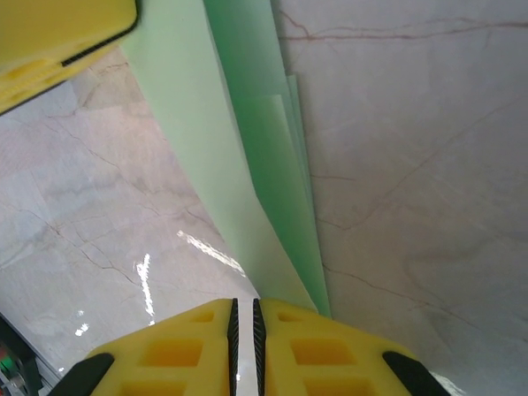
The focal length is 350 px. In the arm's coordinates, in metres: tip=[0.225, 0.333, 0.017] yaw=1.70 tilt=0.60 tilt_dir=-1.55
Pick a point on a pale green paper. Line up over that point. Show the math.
Pale green paper: pixel (171, 51)
Where the gripper would land: (261, 299)
Error right in the picture ≈ -0.022 m
Error up in the picture ≈ 0.065 m
Picture right, in the arm's axes = (cos(yaw), sin(yaw)) = (cos(1.70), sin(1.70)) = (-0.129, 0.992)
Picture up, in the arm's axes = (-sin(yaw), cos(yaw)) = (-0.992, -0.129)
Move = error right × picture right + error up × picture up = -0.022 × (-0.129, 0.992) + 0.065 × (-0.992, -0.129) = (-0.062, -0.030) m
Target = tip + move = (0.225, 0.333) + (-0.062, -0.030) = (0.163, 0.303) m
Distance to move = √((-0.062)² + (-0.030)²) = 0.069 m
Lined up to begin with (within 0.02 m)? 0.069 ≥ 0.02, so no
